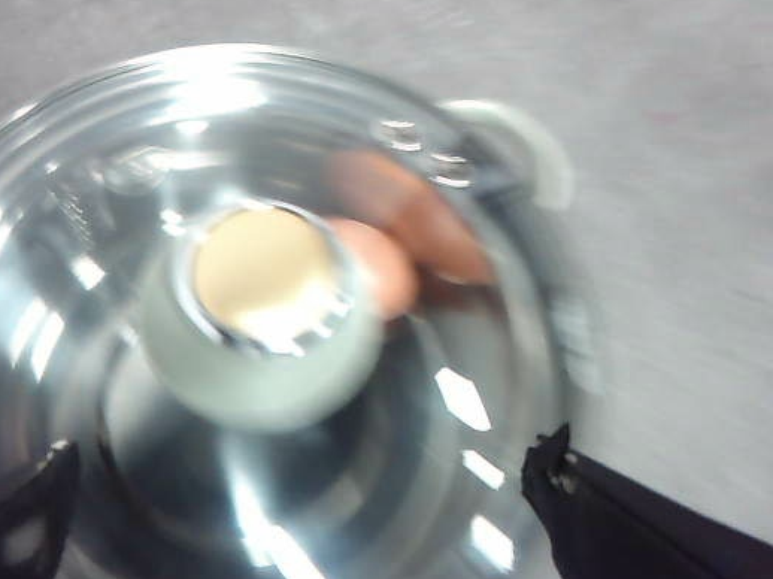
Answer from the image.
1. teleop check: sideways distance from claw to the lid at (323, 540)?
Right: 8 millimetres.
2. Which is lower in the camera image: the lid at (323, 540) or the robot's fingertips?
The lid at (323, 540).
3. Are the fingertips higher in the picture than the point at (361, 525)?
Yes.
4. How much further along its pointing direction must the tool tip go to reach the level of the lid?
Roughly 143 millimetres.
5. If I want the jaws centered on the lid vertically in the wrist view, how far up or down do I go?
Down: 131 millimetres.
